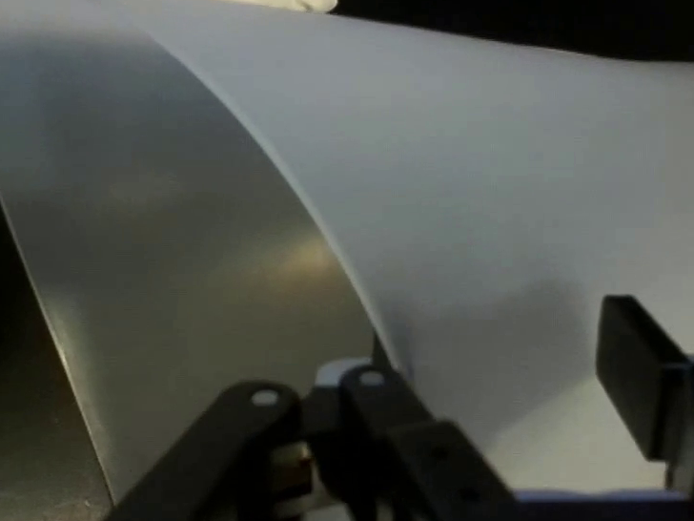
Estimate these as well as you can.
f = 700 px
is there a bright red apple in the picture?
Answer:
no, there isn't one
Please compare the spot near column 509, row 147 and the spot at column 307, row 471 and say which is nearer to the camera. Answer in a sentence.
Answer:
It's the spot at column 307, row 471.
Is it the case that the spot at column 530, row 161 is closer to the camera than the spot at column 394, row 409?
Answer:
no
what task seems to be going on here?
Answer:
hard to tell, maybe handling a smooth curved sheet
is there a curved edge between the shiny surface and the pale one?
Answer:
yes, a curved edge runs between the two surfaces.
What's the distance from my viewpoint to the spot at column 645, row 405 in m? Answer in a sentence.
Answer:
It's roughly 0.137 m from the lens.
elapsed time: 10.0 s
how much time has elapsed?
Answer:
10.0 seconds have elapsed.
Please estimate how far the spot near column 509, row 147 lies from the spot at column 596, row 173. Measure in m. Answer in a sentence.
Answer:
My estimate is 0.030 m.
